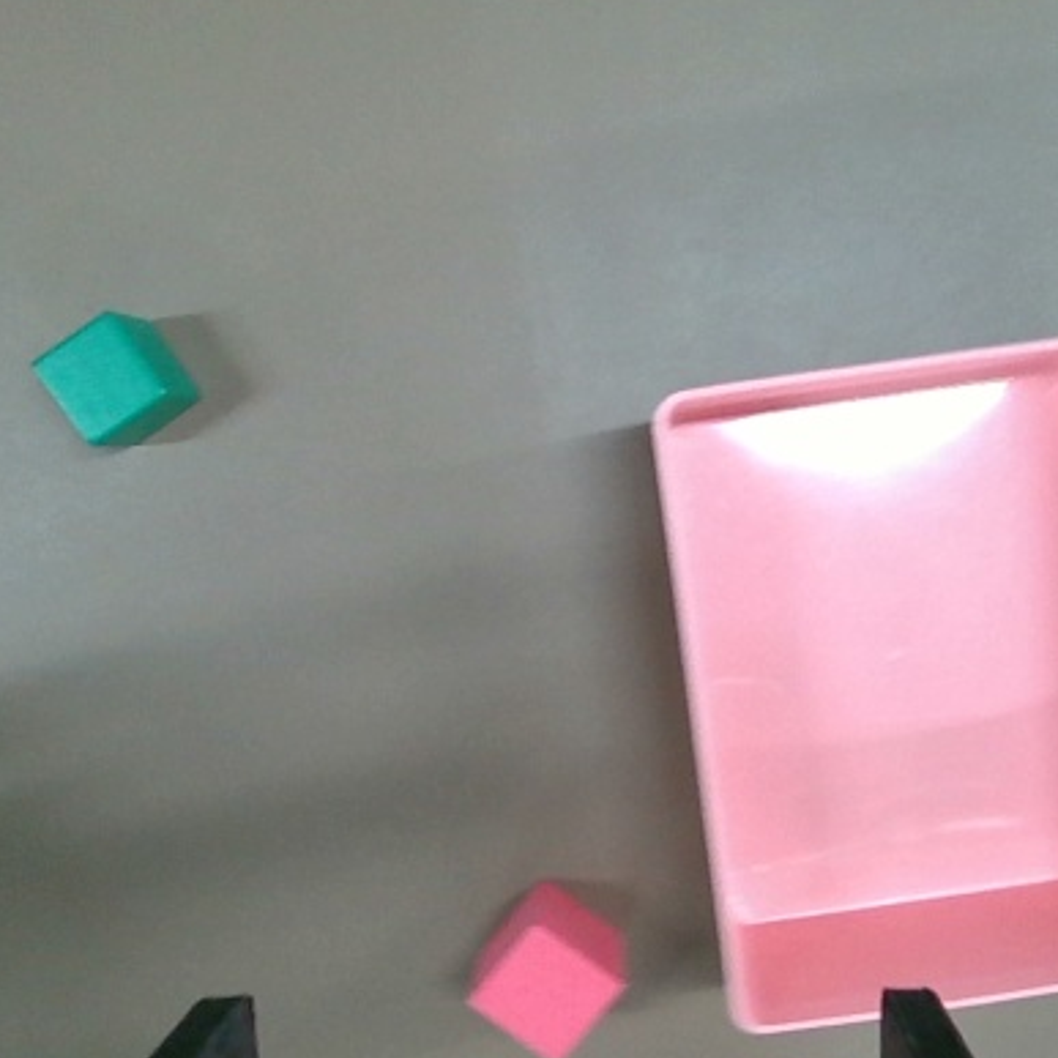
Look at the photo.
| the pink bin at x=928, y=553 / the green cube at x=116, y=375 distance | 16.9 inches |
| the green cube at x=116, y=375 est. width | 2.3 inches |
